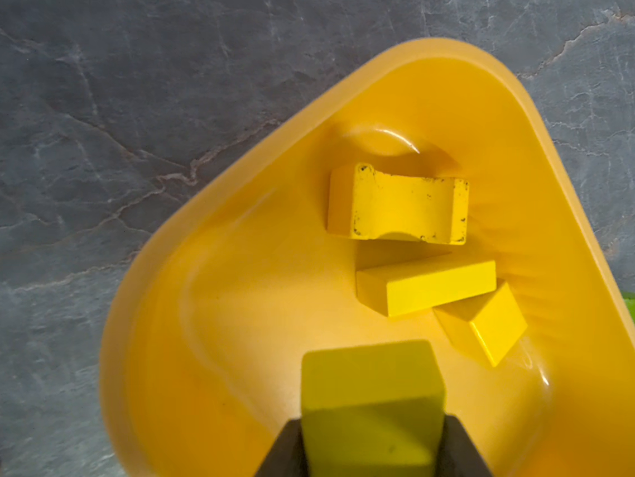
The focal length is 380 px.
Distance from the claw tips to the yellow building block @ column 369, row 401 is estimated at 3 centimeters.
